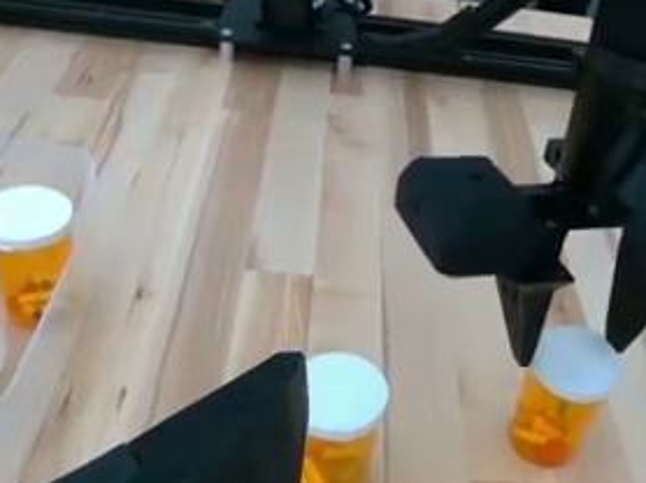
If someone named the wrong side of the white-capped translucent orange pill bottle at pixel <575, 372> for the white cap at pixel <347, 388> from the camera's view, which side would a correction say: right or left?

left

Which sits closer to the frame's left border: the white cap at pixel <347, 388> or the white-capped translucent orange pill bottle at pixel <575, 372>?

the white cap

